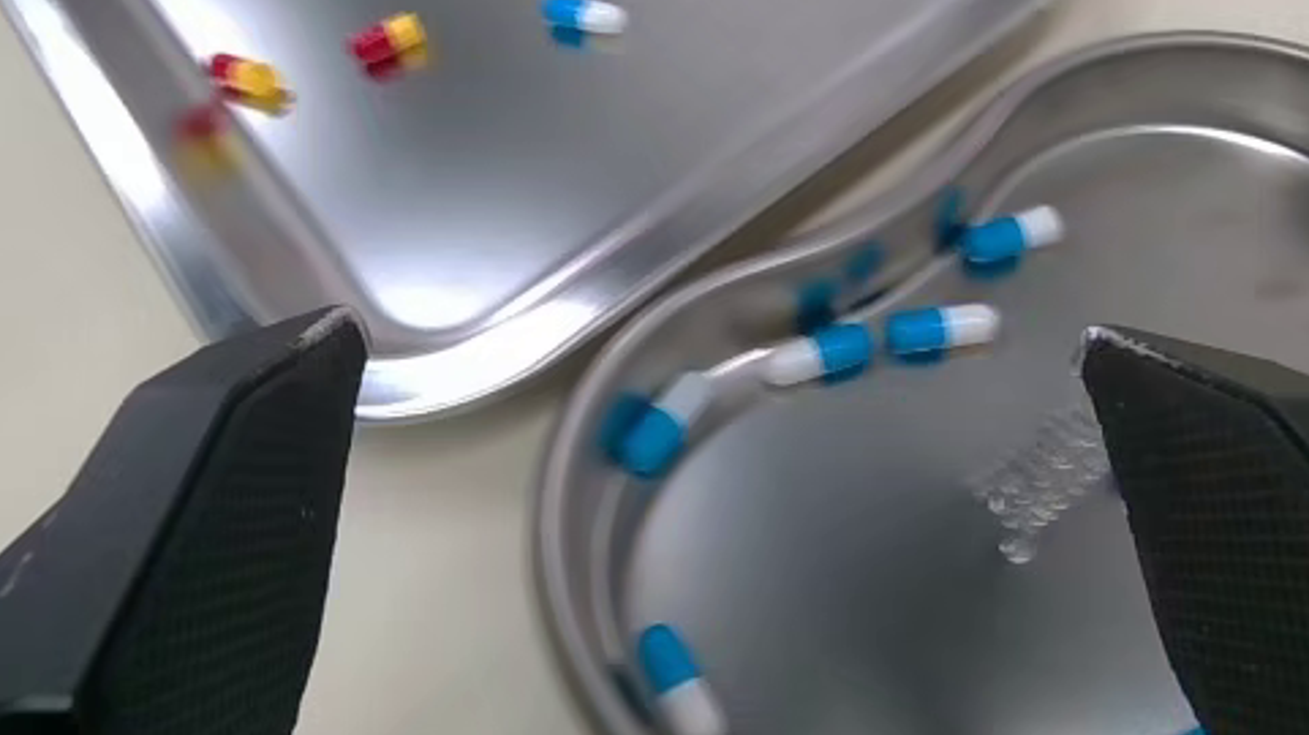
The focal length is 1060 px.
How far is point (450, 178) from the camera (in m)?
0.238
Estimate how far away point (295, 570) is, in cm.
8.2
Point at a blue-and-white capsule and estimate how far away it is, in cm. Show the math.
Location: (564, 12)
Endpoints: (542, 5), (627, 22)
Apparent size = √((627 - 542)² + (22 - 5)²) = 87 px
Actual size ≈ 2.1 cm
Depth = focal length · actual size / apparent size = 1060 · 2.1 / 87 = 25.6 cm
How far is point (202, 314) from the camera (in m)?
0.198
